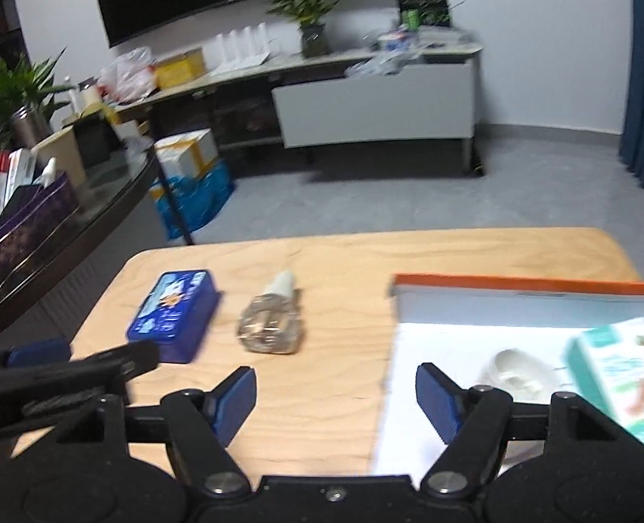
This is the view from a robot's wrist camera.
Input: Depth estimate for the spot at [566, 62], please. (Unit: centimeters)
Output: In this image, the depth of the spot at [566, 62] is roughly 111.7 centimeters.
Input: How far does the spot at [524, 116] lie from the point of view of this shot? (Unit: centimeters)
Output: The distance between the lens and the spot at [524, 116] is 133.9 centimeters.
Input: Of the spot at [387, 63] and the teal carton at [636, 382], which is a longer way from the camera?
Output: From the camera's viewpoint, the farther of the spot at [387, 63] and the teal carton at [636, 382] is the spot at [387, 63].
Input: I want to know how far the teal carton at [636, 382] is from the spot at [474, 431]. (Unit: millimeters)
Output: As the crow flies, the teal carton at [636, 382] to the spot at [474, 431] is 187 millimeters.
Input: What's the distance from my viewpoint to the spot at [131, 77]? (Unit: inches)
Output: The camera sees the spot at [131, 77] at a depth of 49.8 inches.
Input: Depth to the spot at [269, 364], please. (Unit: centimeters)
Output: The spot at [269, 364] sits 27.7 centimeters from the camera.
